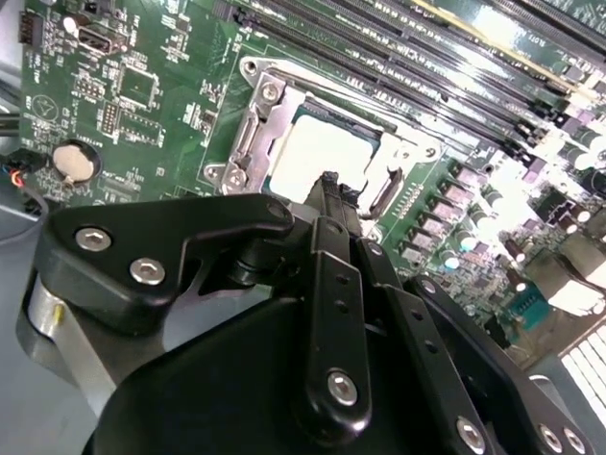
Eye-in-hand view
Q: is the spot at (225,176) behind the spot at (270,417) depth-wise
Answer in JSON.
A: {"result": true}
Q: Tell me how far into the scene the spot at (575,331) sits, measured from the camera. Report lengths in m. Answer in JSON.
A: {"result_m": 0.205}
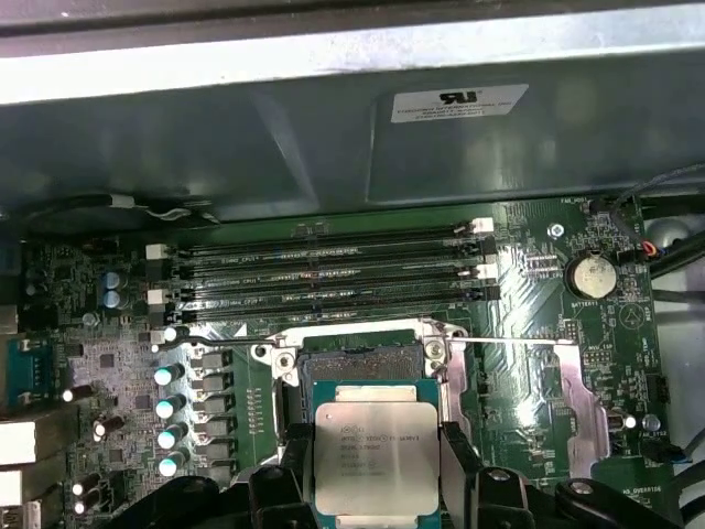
Q: is the spot at (658,261) behind the spot at (379,104) depth-wise
Answer in JSON.
A: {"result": true}
Q: Tell me how far into the scene the spot at (532,412) sits, measured from the camera. Report lengths in m. Answer in JSON.
A: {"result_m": 0.206}
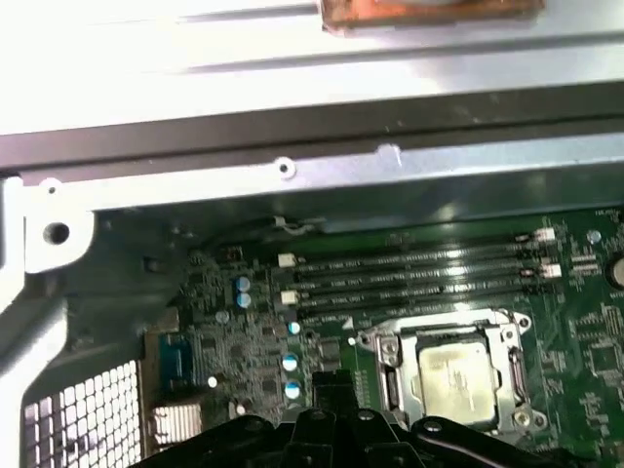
Q: is the spot at (185,240) behind the spot at (87,414) depth-wise
Answer in JSON.
A: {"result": true}
Q: Tell me how far into the scene the spot at (496,421) sits, measured from the camera. Report lengths in m. Answer in JSON.
A: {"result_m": 0.214}
